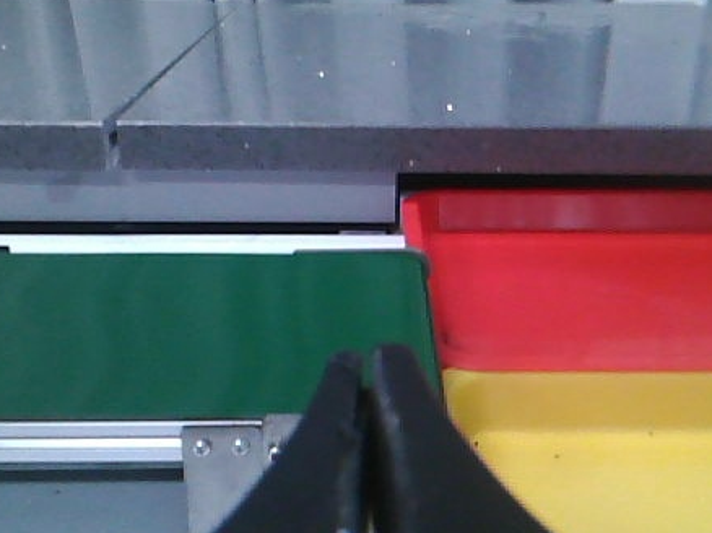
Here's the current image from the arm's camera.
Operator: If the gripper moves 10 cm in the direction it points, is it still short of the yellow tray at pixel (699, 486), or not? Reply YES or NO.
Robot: YES
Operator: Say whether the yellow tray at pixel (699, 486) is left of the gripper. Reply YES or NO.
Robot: NO
